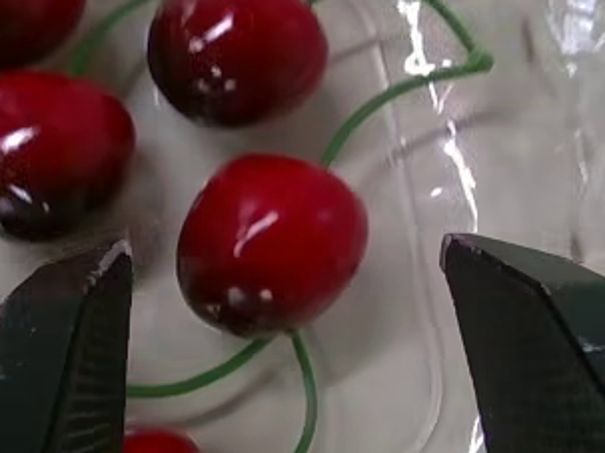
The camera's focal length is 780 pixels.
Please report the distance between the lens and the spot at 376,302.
14.6 cm
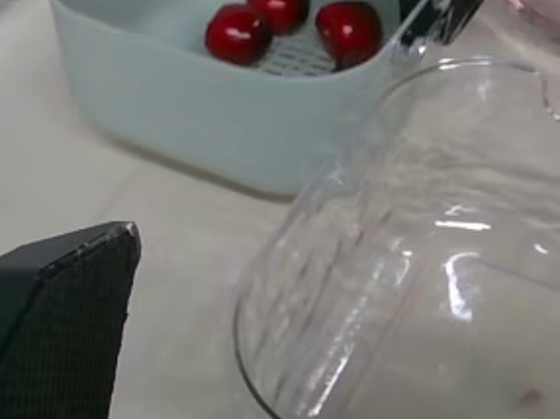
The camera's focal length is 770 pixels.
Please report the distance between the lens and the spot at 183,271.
29.7 cm
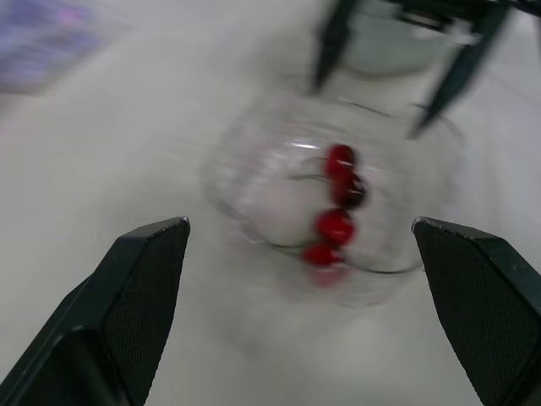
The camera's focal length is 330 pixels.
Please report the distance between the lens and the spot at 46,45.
36.6 cm
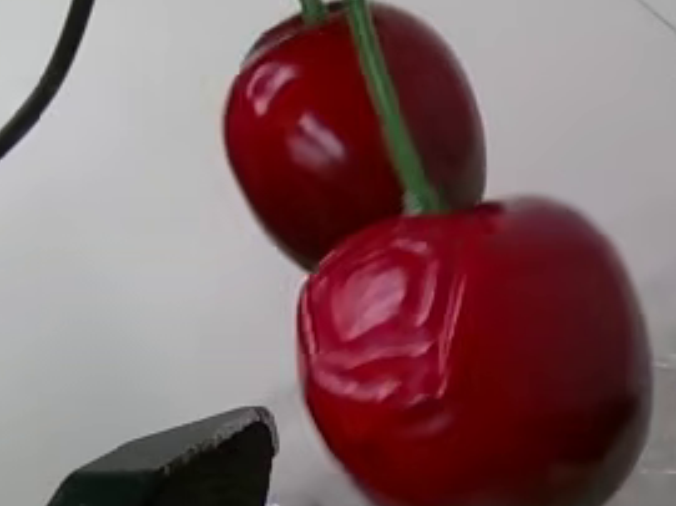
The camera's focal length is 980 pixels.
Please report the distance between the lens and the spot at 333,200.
10.0 cm
